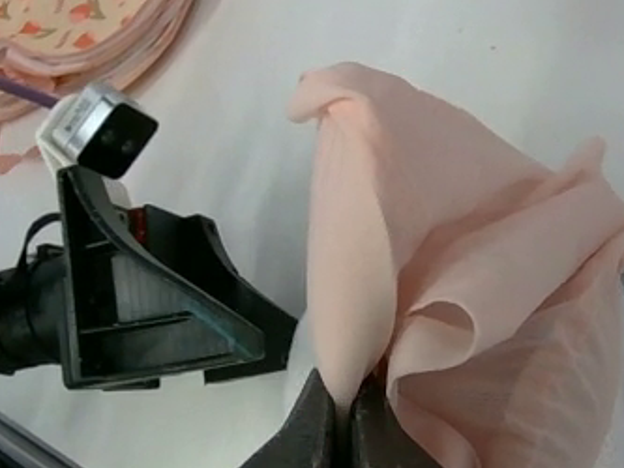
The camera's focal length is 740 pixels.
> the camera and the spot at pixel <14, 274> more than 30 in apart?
no
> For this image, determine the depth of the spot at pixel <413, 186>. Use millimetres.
Depth: 139 mm.
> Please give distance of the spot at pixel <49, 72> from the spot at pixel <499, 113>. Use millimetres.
Around 376 mm.
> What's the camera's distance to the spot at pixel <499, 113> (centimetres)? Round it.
I'd estimate 43 cm.
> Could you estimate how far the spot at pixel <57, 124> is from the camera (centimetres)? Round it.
Maybe 39 cm.
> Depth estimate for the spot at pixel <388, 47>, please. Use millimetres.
That's 493 mm.
